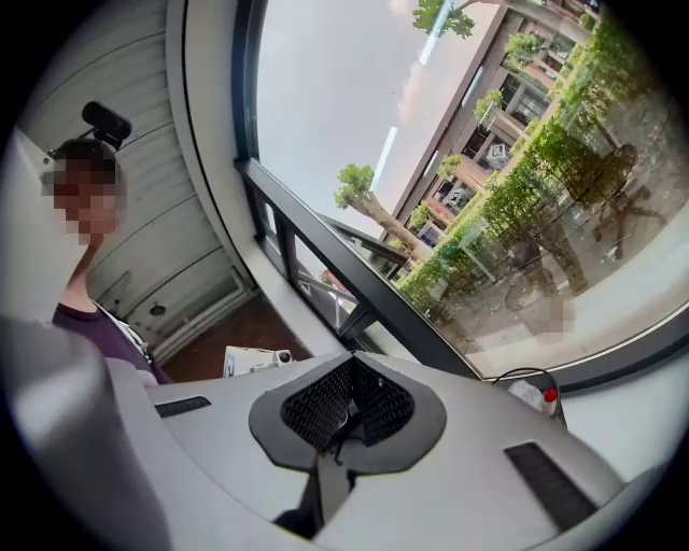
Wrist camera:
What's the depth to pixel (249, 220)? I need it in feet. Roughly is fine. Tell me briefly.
Roughly 5 ft from the viewpoint.

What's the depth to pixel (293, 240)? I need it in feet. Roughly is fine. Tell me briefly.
Roughly 3 ft from the viewpoint.

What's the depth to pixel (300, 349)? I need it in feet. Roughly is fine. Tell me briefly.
Roughly 7 ft from the viewpoint.

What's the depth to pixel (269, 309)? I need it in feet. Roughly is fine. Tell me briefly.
Roughly 7 ft from the viewpoint.

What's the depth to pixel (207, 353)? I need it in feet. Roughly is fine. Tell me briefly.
Roughly 6 ft from the viewpoint.

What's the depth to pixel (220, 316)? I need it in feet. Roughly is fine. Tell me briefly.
Roughly 6 ft from the viewpoint.

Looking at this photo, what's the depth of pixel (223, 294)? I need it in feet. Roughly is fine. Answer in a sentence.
That's 7 ft.

